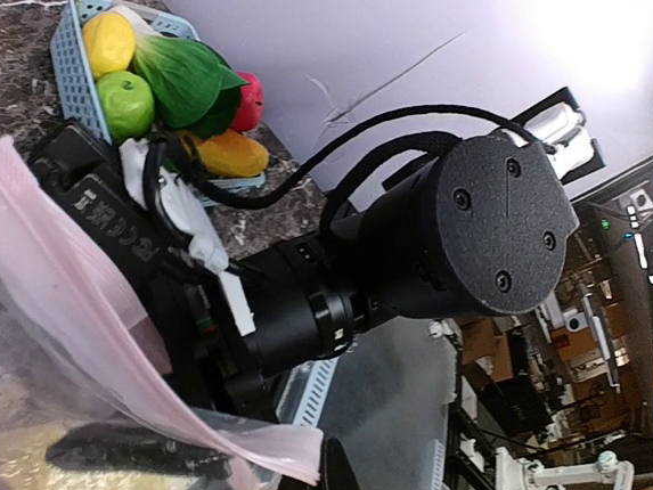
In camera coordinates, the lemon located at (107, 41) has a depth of 320 millimeters.
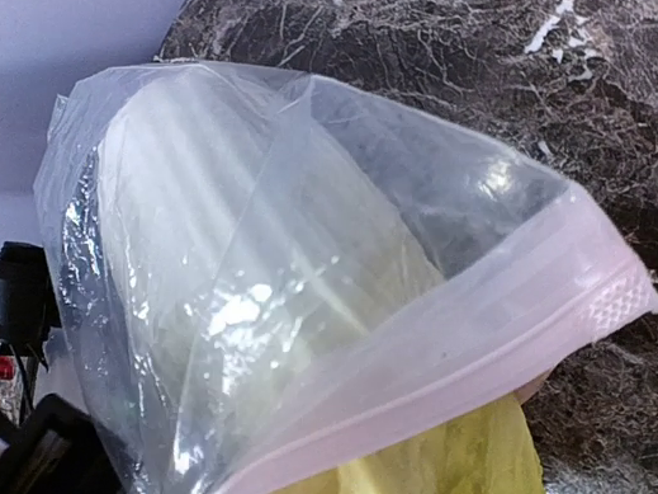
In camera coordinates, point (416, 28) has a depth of 224 millimeters.
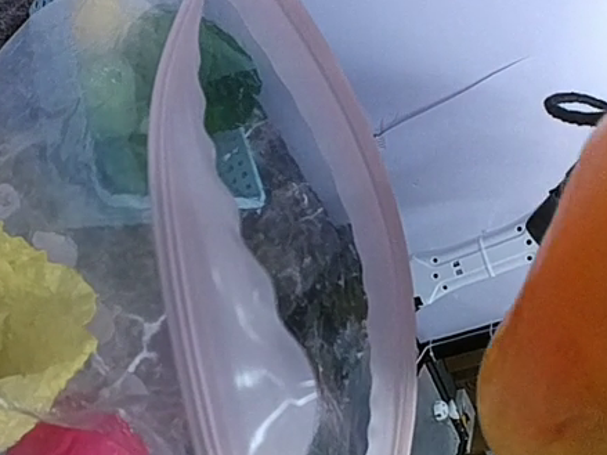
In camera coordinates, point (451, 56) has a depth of 677 millimeters.
